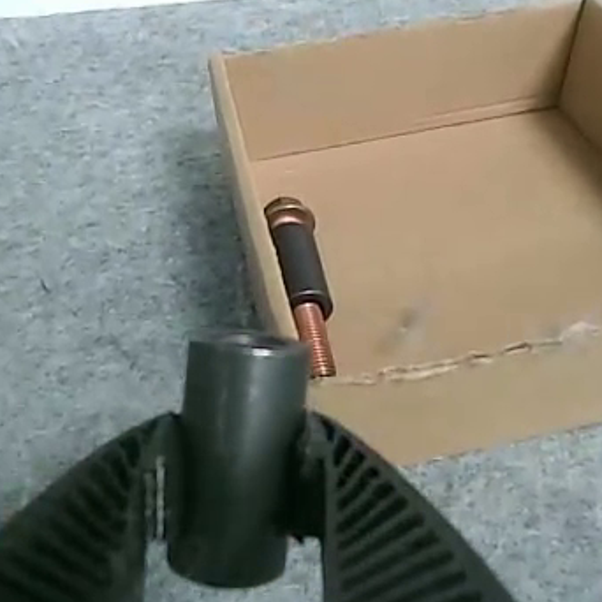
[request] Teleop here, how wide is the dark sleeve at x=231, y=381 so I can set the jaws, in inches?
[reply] 0.6 inches wide.
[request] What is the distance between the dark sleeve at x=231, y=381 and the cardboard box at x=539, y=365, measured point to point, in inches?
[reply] Around 4.6 inches, point to point.
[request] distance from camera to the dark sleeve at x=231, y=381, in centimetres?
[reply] Roughly 10.9 centimetres from the viewpoint.
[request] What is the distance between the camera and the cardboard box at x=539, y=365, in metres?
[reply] About 0.200 metres.
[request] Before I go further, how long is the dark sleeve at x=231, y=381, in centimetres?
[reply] Somewhere around 3.6 centimetres.
